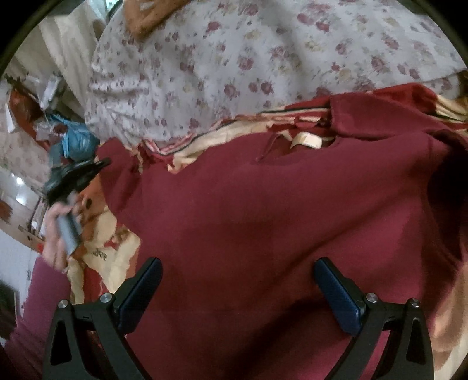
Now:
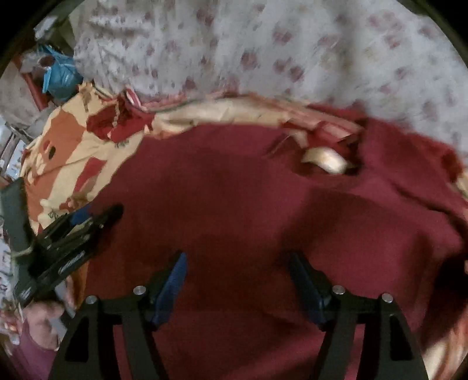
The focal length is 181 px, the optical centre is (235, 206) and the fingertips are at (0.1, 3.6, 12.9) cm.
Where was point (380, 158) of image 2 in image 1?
[351, 123]
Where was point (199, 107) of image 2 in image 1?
[205, 138]
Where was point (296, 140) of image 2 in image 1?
[285, 137]
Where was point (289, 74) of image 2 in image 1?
[261, 90]
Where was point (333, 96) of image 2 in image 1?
[300, 93]
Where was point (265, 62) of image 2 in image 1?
[242, 88]
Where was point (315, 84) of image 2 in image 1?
[283, 90]
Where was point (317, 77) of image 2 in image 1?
[282, 85]
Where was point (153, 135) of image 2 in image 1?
[175, 170]
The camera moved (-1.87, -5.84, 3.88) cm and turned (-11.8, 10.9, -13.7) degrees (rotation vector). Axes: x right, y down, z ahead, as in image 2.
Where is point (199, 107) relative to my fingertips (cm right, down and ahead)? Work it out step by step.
Same point in image 1: (205, 138)
Lens distortion: too large to triangulate
Depth ~ 23.2 cm
Right of the camera ~ -5.4 cm
Down from the camera ~ -14.7 cm
Offset = (right, down, depth) - fingertips = (-5.4, -14.7, 23.2) - (0.1, 3.6, 12.9) = (-5.5, -18.3, 10.3) cm
Would the fingertips close on that exact spot? no
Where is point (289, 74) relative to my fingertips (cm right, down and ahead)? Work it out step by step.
Same point in image 1: (261, 90)
Lens distortion: too large to triangulate
Depth ~ 17.6 cm
Right of the camera ~ 6.8 cm
Down from the camera ~ -16.9 cm
Offset = (right, down, depth) - fingertips = (6.8, -16.9, 17.6) - (0.1, 3.6, 12.9) = (6.7, -20.5, 4.7) cm
Would the fingertips close on that exact spot? no
